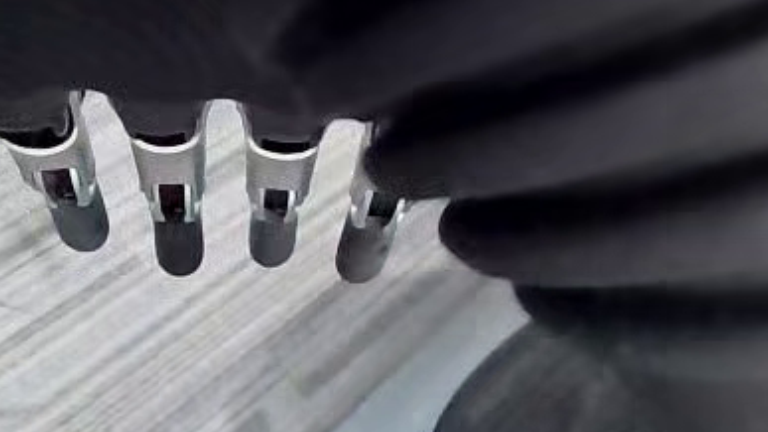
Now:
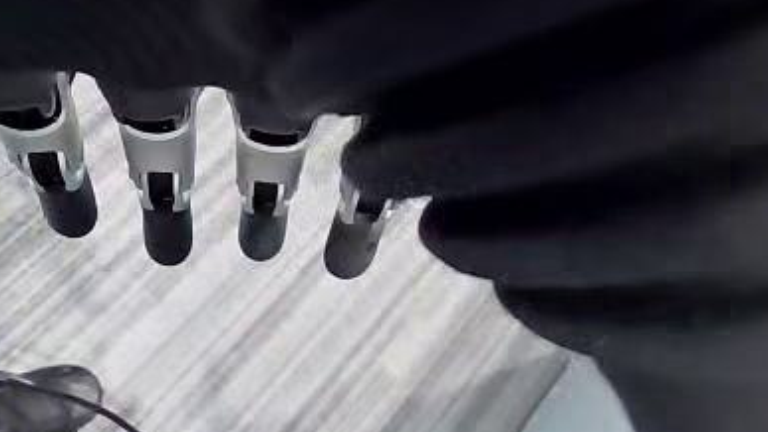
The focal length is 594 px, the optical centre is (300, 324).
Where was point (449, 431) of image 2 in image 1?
[378, 312]
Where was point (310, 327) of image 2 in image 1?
hidden
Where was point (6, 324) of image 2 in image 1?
out of view
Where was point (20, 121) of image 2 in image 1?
on the gripper
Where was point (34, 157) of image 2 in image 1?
on the gripper
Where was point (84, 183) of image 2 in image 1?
on the gripper
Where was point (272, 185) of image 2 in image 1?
on the gripper
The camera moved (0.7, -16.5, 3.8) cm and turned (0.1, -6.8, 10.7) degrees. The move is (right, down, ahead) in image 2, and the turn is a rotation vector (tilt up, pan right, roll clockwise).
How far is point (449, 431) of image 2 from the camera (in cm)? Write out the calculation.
Same point in image 1: (378, 312)
Lens distortion: small
Corrected for the turn = (378, 312) rotated by (-0.1, 6.8, -10.7) degrees = (447, 292)
Shift in y = 292 - 431 = -139 px
Pixels from centre = 292 - 324 = -32 px
Depth = (focal length * move down - pixels from centre * move ahead) / shift = (594 * (-16.5) - (-32) * 3.8) / (-139) = (-9801 - (-121.6)) / (-139) = -9679.4 / (-139) = 69.6 cm
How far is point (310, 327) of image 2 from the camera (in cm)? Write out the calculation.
Same point in image 1: hidden, so can't triangulate
Depth: about 66.5 cm
